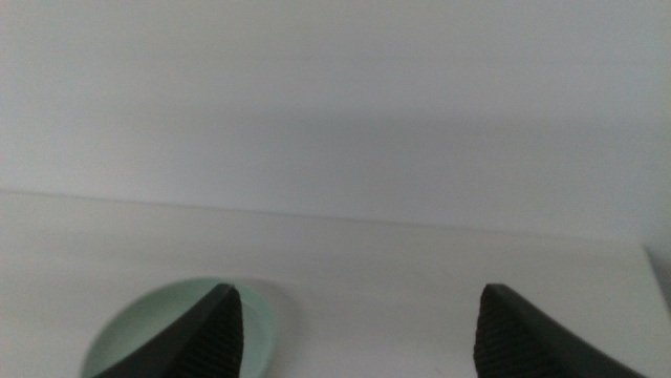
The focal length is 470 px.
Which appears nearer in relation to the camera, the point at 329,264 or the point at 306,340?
the point at 306,340

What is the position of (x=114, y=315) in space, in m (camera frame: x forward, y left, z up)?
(0.515, 0.239, -0.137)

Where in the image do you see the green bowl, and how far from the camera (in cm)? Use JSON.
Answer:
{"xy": [151, 313], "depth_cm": 52.7}

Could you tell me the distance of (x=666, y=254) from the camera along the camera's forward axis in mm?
597

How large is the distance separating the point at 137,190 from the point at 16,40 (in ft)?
0.827

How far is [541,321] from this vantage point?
95 millimetres

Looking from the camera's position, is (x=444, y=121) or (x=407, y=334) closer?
(x=407, y=334)

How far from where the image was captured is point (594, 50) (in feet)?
1.616

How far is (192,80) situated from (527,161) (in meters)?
0.423

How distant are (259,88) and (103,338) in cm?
32.8

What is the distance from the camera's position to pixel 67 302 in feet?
1.812

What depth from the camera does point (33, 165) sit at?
743 millimetres

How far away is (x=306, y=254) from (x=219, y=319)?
0.505 metres

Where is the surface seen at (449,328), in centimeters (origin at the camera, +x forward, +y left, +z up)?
(49.8, -11.9, -14.6)

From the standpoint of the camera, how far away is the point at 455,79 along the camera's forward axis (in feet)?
1.755

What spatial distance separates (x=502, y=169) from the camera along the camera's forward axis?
578mm

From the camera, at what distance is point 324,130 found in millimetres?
600

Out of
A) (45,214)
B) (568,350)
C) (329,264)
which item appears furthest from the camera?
(45,214)
